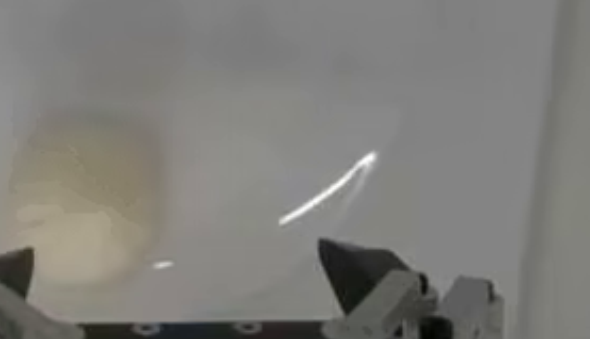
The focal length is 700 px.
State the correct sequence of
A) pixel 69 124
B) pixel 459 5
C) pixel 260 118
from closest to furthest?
pixel 69 124, pixel 260 118, pixel 459 5

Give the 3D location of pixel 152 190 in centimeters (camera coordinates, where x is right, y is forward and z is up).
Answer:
(-7.6, 36.7, -1.1)

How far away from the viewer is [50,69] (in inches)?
13.08

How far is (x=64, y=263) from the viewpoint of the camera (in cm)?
33.5

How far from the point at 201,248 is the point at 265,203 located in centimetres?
4.4

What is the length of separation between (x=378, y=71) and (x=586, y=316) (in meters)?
0.204

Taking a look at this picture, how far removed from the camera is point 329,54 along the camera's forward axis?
0.404 m

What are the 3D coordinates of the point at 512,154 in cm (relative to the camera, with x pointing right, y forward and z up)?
(13.4, 48.4, 1.1)

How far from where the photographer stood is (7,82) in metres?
0.324

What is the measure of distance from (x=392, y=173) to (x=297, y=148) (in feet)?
0.227

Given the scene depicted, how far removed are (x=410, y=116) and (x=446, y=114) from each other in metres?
0.026

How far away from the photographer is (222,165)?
15.26 inches

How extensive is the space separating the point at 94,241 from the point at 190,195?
0.063m

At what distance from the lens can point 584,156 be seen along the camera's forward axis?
0.488 metres

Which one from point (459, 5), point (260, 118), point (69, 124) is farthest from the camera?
point (459, 5)

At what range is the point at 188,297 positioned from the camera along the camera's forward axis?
395 millimetres

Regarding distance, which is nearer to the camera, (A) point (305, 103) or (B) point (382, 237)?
(A) point (305, 103)

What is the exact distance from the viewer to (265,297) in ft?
1.373

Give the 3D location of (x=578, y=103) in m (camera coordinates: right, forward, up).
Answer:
(0.177, 0.492, 0.044)

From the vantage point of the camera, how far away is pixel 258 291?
0.415 meters

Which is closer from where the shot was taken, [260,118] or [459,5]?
[260,118]

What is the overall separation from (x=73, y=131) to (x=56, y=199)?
0.036 meters
